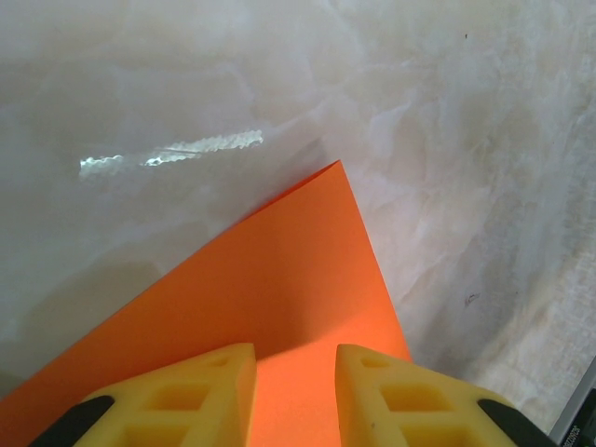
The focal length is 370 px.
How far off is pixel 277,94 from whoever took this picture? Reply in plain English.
The z-distance from the camera to pixel 277,94 is 8.5 centimetres.
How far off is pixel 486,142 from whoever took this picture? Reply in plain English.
The z-distance from the camera to pixel 486,142 is 15.4 centimetres.
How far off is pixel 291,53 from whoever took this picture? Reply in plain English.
The z-distance from the camera to pixel 291,53 is 8.5 centimetres.
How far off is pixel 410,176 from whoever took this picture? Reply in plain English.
The z-distance from the camera to pixel 410,176 is 12.4 centimetres.
